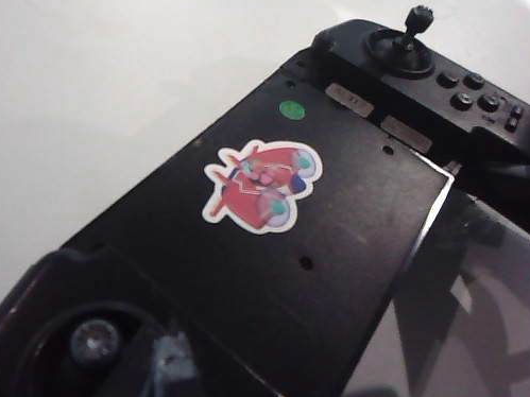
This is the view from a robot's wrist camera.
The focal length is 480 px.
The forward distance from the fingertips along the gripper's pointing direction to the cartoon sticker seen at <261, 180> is 7.1 centimetres.
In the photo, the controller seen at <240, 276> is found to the right of the gripper.
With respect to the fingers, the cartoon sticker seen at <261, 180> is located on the right.
